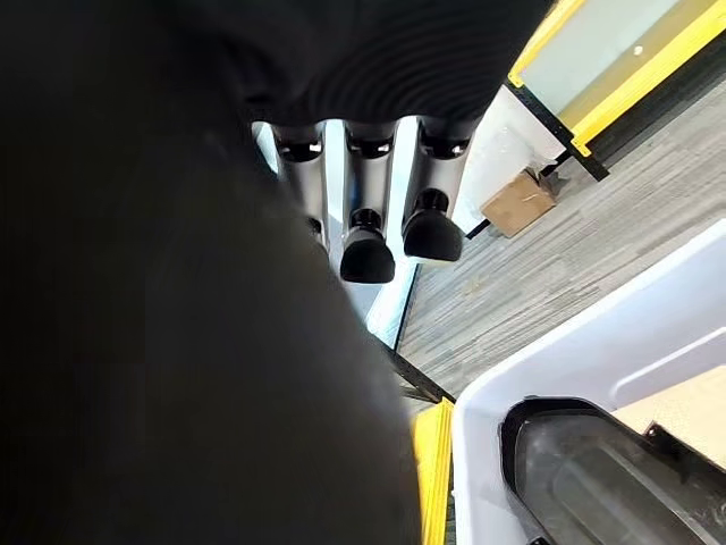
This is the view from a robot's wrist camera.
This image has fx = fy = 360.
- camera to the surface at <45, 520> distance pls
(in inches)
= 1.5
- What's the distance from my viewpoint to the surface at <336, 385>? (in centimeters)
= 6.1
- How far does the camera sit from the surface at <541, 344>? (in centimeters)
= 35.9
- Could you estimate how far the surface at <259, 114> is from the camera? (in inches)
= 2.7
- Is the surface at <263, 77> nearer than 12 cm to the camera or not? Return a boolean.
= true
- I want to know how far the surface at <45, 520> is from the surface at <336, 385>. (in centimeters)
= 3.9
